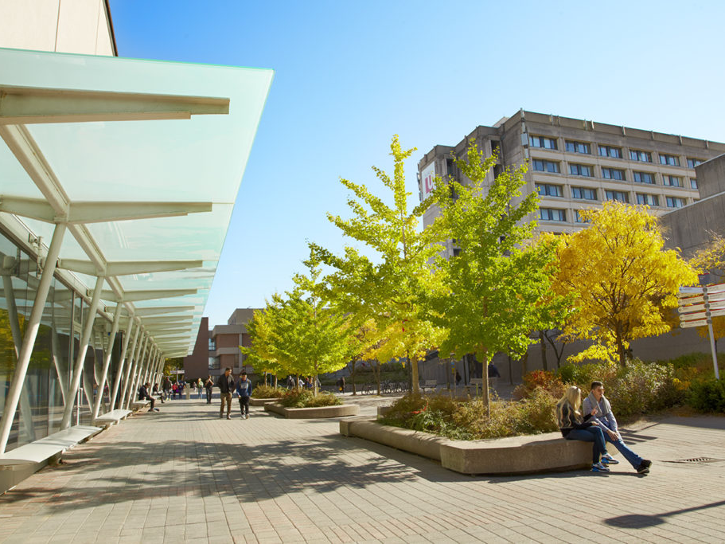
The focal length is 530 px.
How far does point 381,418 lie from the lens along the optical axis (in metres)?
12.3

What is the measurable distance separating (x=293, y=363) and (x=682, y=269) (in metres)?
15.1

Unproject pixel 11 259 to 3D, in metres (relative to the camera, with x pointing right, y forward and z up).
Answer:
(-5.76, 8.89, 0.21)

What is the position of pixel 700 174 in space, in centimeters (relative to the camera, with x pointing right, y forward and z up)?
(2230, 3419, 640)

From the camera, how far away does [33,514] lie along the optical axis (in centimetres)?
647

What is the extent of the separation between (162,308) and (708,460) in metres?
19.9

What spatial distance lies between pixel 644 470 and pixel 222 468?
6.72 meters

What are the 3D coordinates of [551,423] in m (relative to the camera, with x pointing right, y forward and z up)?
(3.39, 9.39, -2.71)

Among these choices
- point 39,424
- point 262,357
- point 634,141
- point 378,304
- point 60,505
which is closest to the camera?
point 60,505

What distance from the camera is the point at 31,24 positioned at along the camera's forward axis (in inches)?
275

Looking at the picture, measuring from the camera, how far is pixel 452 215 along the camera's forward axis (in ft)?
34.8

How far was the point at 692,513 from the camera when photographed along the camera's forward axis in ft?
17.6

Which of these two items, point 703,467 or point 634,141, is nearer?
point 703,467

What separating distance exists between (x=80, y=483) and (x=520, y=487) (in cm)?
661

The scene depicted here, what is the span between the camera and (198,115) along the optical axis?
5799 mm

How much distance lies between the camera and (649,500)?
5.98 meters

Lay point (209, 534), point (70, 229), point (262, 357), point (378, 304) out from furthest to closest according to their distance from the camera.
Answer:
point (262, 357) > point (378, 304) > point (70, 229) > point (209, 534)

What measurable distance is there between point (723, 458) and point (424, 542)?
639 cm

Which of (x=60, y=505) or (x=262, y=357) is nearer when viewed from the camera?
(x=60, y=505)

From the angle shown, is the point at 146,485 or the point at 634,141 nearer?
the point at 146,485

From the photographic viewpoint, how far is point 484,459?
25.5 feet

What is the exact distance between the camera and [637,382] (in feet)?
45.3

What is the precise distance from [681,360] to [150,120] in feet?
73.8
